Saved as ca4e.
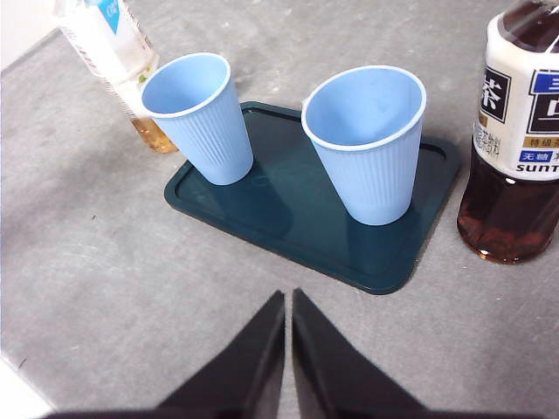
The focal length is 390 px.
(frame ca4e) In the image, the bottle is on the left.
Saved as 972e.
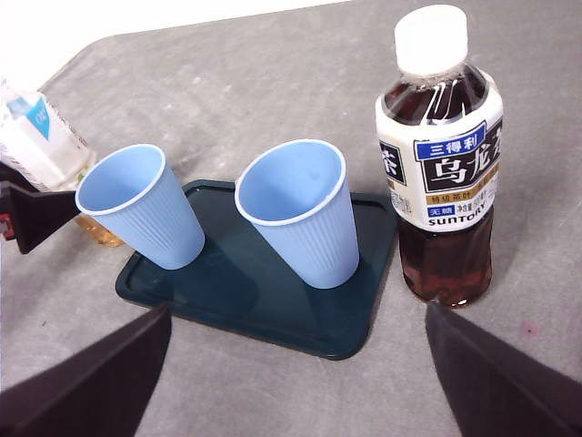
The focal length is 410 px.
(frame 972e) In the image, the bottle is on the right.
